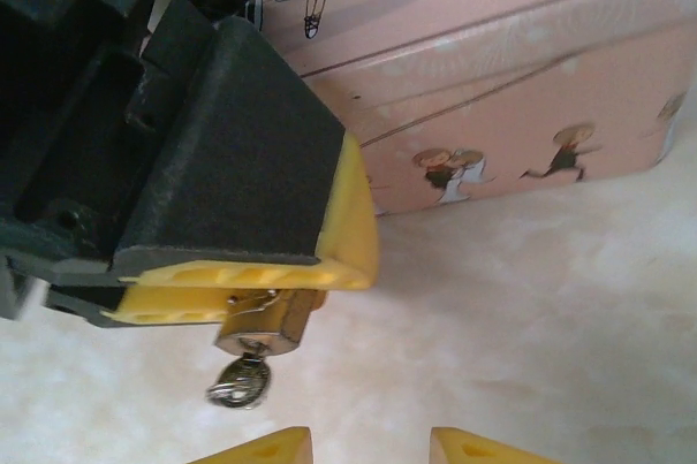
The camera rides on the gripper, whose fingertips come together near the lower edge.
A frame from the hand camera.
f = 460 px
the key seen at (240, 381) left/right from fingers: 3 cm left
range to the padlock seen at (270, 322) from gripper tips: 4 cm
